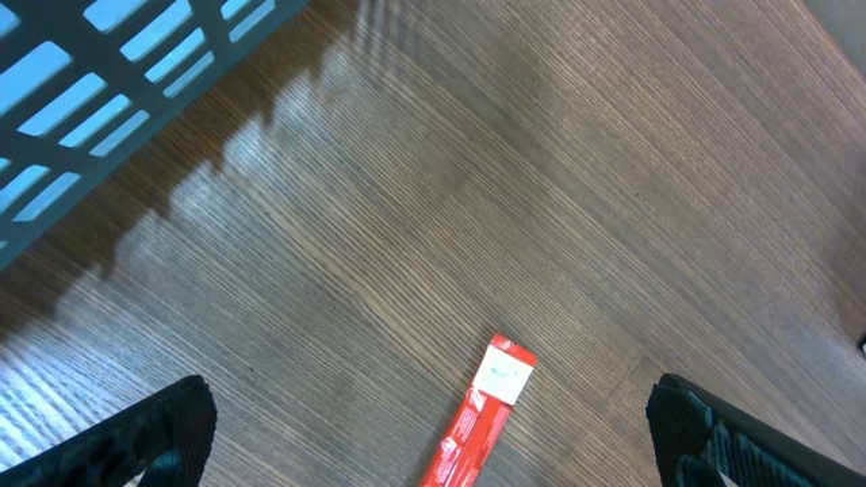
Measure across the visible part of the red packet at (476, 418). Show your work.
Physical size ≈ 2.8 cm
Edges: (459, 410), (501, 430)
Apparent size = √((501 - 459)² + (430 - 410)²) = 47 px
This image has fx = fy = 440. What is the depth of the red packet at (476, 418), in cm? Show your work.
Distance = focal length × physical size / apparent size = 440 × 2.8 / 47 = 26.2 cm
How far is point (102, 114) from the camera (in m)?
0.158
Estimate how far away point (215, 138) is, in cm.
23.5
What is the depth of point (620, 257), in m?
0.285
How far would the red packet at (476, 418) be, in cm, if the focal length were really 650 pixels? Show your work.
Distance = focal length × physical size / apparent size = 650 × 2.8 / 47 = 38.7 cm
